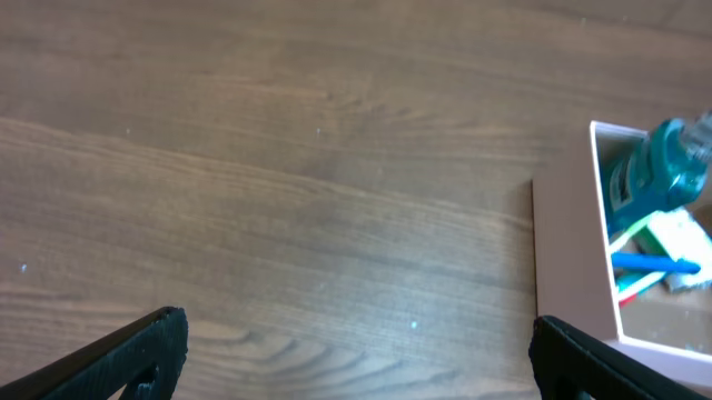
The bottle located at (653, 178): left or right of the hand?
right
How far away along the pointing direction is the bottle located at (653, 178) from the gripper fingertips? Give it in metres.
about 0.180 m
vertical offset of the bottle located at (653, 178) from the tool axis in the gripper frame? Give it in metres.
down by 0.031 m
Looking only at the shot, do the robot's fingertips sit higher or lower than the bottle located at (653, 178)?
lower
